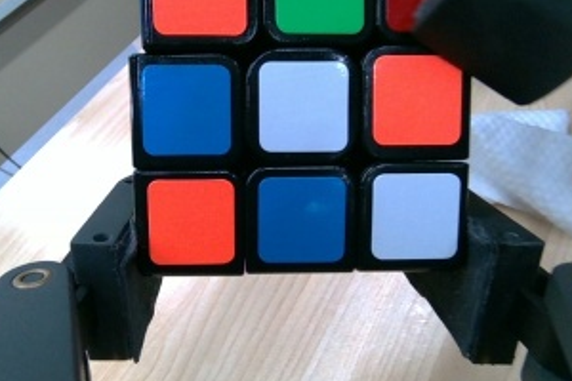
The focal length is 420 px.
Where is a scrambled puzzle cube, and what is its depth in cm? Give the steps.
Position in the image: (302, 111)
Opposite edges: (134, 119), (466, 119)
Span in the image = 466 - 134 = 332 px
Real span: about 5.7 cm
Distance = focal length * real span / span in the image = 420 * 5.7 / 332 = 7.2 cm
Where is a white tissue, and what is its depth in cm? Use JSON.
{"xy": [523, 149], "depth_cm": 18.0}
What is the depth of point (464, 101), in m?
0.07
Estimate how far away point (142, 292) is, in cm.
8.3
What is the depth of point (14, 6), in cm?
135.2
